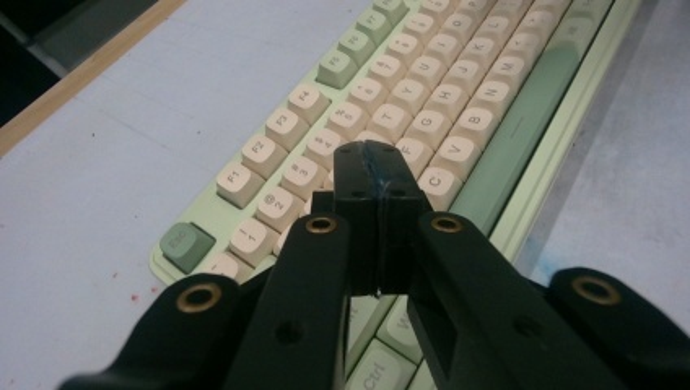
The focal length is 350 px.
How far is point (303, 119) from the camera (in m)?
0.186
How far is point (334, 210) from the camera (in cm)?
8.4
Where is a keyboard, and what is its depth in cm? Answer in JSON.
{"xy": [458, 80], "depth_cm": 17.8}
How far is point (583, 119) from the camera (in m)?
0.167
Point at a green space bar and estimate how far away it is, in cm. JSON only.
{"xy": [487, 189], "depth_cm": 14.5}
